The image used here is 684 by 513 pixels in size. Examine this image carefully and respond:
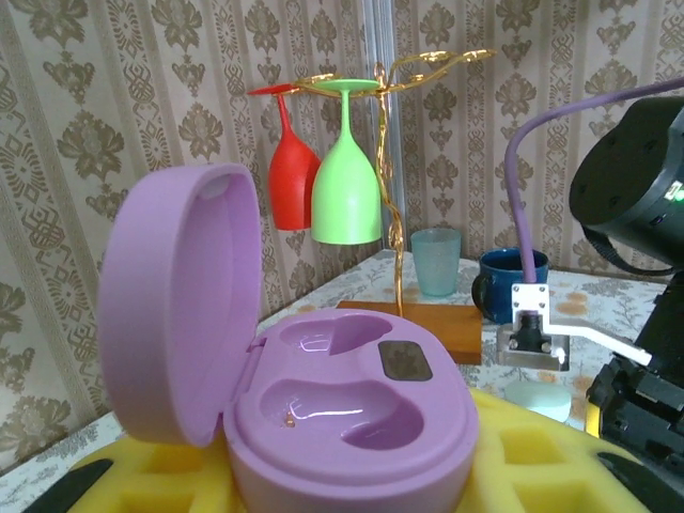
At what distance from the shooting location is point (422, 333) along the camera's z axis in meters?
0.09

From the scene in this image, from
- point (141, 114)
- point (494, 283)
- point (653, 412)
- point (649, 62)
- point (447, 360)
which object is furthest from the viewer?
point (649, 62)

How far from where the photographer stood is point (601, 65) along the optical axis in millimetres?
632

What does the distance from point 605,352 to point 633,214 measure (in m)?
0.38

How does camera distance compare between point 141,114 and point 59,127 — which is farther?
point 141,114

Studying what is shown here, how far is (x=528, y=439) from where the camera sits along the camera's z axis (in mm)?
68

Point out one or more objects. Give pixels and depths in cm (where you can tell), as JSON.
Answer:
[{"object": "lid", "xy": [176, 305]}, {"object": "charging case", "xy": [353, 422], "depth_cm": 6.6}]

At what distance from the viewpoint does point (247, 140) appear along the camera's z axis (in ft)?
2.03

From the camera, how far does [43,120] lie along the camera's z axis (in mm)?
416

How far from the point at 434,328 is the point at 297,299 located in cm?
28.1

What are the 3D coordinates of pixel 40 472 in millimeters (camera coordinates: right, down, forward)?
(-299, 211, 404)

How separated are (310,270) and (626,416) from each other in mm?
601

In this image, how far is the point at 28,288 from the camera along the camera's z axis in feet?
1.38

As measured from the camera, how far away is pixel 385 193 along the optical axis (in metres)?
0.49

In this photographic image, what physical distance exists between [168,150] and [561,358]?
0.49m

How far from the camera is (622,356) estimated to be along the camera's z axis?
0.24 meters

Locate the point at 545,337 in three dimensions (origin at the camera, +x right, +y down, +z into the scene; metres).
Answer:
(0.116, 0.046, 0.240)

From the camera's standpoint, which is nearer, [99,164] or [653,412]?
[653,412]
